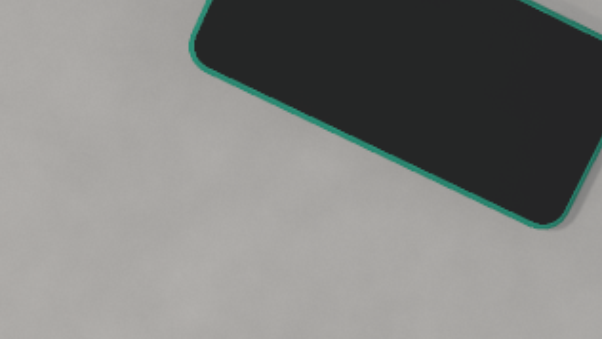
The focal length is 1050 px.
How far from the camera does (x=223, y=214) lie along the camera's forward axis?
1.217 feet

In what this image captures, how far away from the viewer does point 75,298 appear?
14.77 inches

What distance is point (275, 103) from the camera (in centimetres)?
36.0

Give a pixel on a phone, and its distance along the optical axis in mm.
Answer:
[410, 56], 356 mm

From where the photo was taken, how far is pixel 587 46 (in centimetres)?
35.4

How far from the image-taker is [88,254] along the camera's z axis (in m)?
0.374

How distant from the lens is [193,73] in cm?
36.7

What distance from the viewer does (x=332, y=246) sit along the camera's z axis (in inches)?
14.58

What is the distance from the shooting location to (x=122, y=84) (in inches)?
14.51
